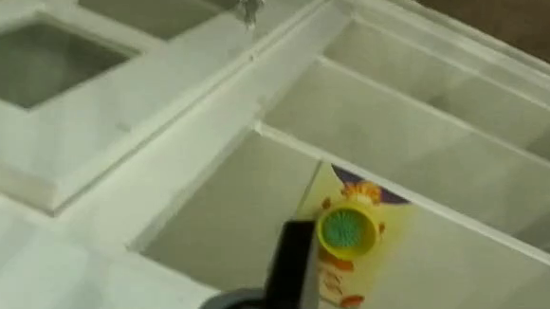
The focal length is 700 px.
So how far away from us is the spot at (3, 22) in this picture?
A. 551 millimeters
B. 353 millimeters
A. 551 millimeters
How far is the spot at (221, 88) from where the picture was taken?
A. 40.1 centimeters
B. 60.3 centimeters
B. 60.3 centimeters
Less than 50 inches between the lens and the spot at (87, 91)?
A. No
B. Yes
B. Yes
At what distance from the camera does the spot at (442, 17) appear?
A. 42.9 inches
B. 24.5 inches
A. 42.9 inches
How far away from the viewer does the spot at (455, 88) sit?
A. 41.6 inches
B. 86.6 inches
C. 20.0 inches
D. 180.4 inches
A. 41.6 inches
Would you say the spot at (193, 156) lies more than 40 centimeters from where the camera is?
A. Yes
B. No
A. Yes
